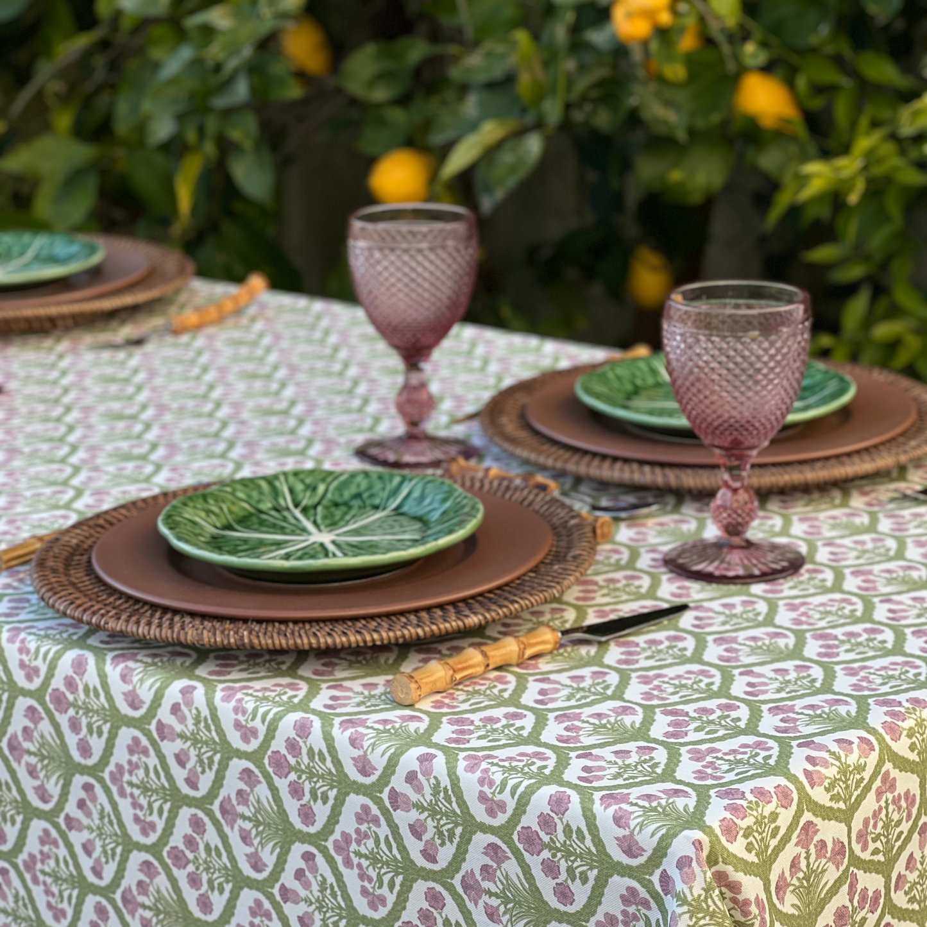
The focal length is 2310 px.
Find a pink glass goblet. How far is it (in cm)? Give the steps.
Position in the image: (735, 408)
Opposite edges: (732, 580), (735, 280)
Apparent span = sqrt((735 - 732)**2 + (580 - 280)**2) = 300 px
True span ~ 17.6 cm
Depth = focal length * true span / apparent span = 2310 * 17.6 / 300 = 135.5 cm
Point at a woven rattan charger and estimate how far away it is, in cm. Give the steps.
Position in the image: (167, 624)
Opposite edges: (46, 601), (589, 564)
Apparent span = sqrt((589 - 46)**2 + (601 - 564)**2) = 544 px
True span ~ 30.5 cm
Depth = focal length * true span / apparent span = 2310 * 30.5 / 544 = 129.5 cm
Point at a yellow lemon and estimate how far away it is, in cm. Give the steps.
Position in the image: (768, 101)
Opposite edges: (738, 81), (800, 122)
Apparent span = sqrt((800 - 738)**2 + (122 - 81)**2) = 74 px
True span ~ 8.7 cm
Depth = focal length * true span / apparent span = 2310 * 8.7 / 74 = 271.6 cm
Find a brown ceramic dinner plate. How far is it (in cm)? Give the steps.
Position in the image: (337, 600)
Opposite edges: (106, 581), (541, 559)
Apparent span = sqrt((541 - 106)**2 + (581 - 559)**2) = 436 px
True span ~ 24.9 cm
Depth = focal length * true span / apparent span = 2310 * 24.9 / 436 = 131.9 cm
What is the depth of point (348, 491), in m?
1.449
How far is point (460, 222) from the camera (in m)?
1.621
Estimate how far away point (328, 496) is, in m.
1.448
